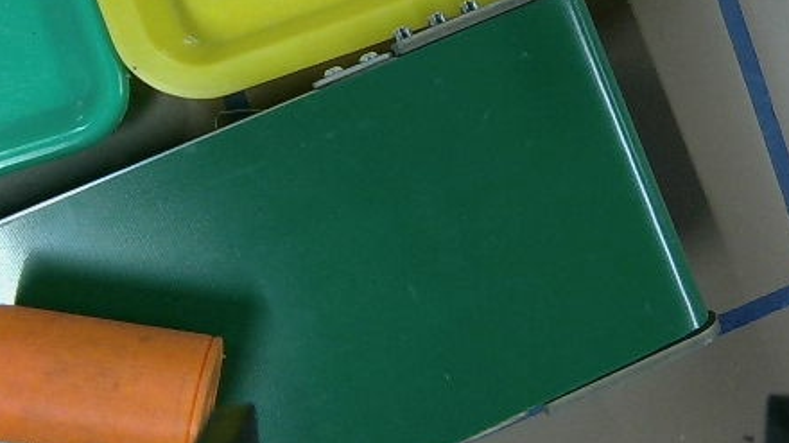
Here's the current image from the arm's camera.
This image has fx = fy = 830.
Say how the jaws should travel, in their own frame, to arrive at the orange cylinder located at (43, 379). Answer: left: 15.3cm, down: 4.8cm, forward: 12.7cm
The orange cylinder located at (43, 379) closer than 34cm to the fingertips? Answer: yep
